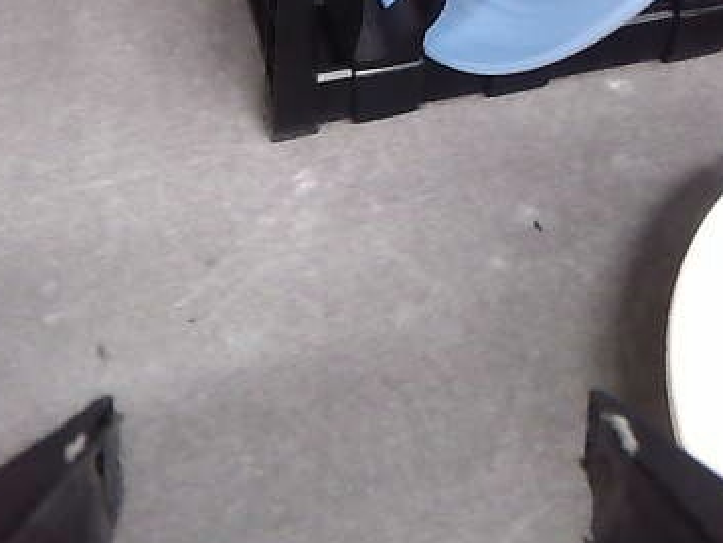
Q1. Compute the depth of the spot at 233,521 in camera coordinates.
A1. Approximately 26.5 centimeters.

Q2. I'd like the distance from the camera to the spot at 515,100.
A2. The spot at 515,100 sits about 33.6 centimeters away.

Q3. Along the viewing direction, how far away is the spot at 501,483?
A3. It's 27.7 centimeters away.

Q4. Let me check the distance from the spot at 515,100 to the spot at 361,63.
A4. That's roughly 6.5 centimeters.

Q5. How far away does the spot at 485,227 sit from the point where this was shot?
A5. Roughly 31.2 centimeters.

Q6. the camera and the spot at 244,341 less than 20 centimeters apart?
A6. Nope

